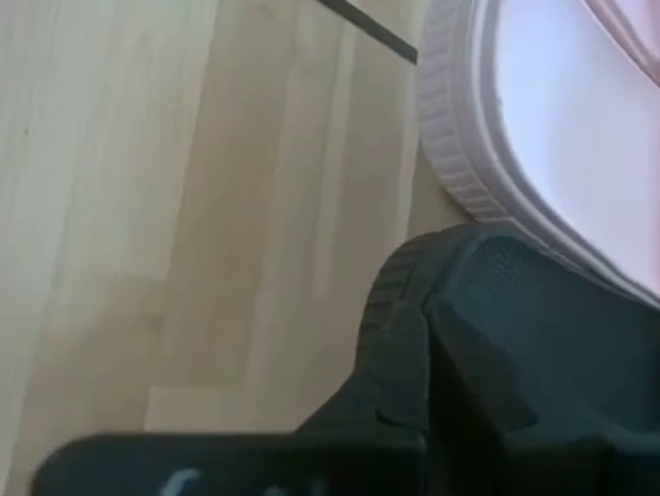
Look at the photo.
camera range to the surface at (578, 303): 16.0 centimeters
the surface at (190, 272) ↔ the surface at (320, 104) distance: 13.4 centimeters
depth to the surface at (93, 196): 23.4 centimeters
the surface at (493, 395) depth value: 6.5 centimeters
